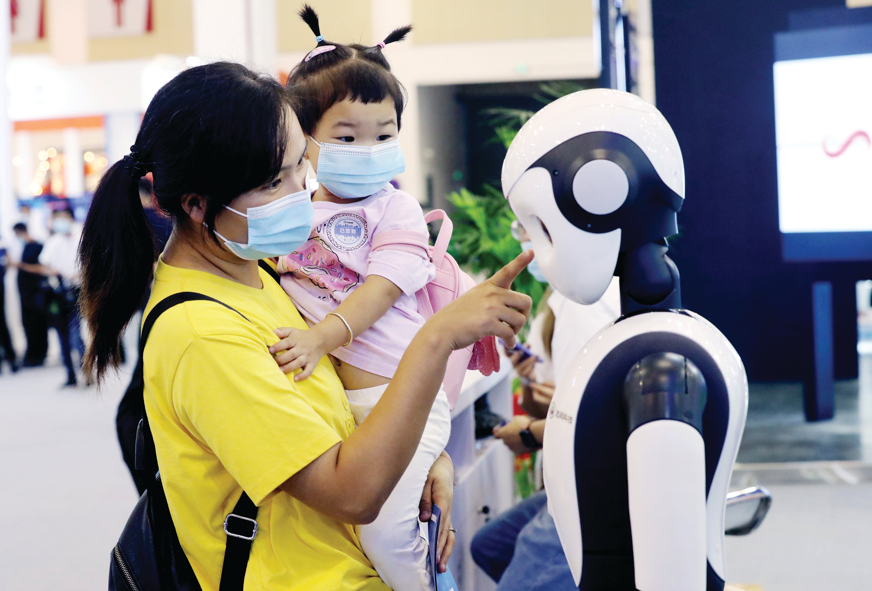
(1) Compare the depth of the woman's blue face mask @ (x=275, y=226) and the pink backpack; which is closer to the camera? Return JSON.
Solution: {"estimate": "woman's blue face mask"}
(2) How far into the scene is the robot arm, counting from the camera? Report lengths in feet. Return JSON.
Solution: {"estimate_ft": 4.2}
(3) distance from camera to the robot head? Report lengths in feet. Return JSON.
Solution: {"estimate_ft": 4.4}
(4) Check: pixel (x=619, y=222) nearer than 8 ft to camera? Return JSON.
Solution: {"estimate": true}
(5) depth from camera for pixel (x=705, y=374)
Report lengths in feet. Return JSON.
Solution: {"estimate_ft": 4.3}
